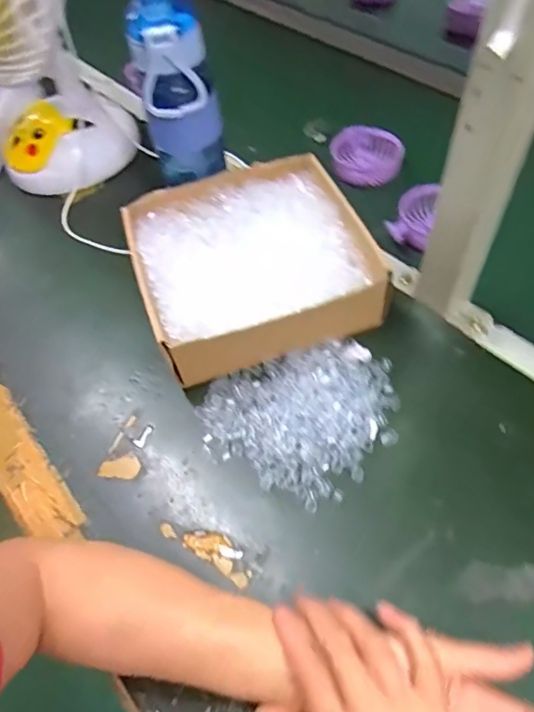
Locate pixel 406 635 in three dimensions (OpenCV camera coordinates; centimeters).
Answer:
(8.2, 16.3, 30.2)

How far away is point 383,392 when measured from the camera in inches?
17.80

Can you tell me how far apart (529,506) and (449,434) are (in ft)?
0.257

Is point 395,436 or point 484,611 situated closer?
point 484,611

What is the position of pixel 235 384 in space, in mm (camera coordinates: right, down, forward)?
(-29, 26, 469)

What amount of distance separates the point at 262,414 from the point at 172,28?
33.9 cm

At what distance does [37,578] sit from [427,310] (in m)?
0.394

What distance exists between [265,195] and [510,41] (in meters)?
0.265

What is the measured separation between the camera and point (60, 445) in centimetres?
45.1

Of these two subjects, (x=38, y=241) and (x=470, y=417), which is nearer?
(x=470, y=417)

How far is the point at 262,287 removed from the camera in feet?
1.563

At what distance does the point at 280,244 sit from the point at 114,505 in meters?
0.280

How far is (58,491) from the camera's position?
0.426 m

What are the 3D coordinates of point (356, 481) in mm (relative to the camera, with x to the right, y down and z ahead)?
(71, 100, 412)

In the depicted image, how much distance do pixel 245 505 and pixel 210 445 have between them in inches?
2.37

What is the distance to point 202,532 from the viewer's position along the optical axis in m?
0.402

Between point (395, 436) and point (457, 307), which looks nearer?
point (395, 436)

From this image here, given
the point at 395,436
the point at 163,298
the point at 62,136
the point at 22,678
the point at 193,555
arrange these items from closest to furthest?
1. the point at 193,555
2. the point at 395,436
3. the point at 163,298
4. the point at 62,136
5. the point at 22,678

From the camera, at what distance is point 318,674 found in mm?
297

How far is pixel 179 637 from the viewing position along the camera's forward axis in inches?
12.74

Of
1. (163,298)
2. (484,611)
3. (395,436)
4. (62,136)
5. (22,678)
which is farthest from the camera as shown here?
(22,678)

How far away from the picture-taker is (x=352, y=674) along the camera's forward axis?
29.1 cm

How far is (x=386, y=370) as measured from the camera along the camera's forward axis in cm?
46.7
